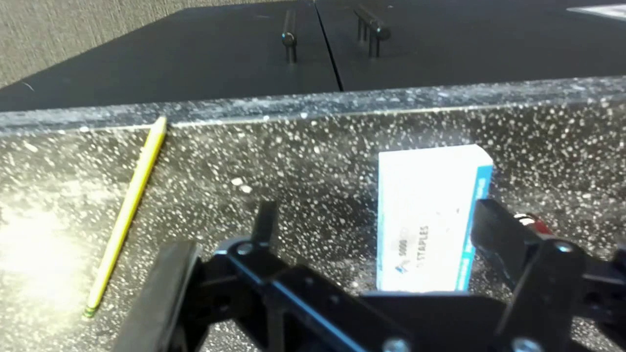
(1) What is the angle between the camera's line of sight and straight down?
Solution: 30°
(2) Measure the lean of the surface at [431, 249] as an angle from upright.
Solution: 86°
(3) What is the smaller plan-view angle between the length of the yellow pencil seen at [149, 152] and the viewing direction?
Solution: 32°
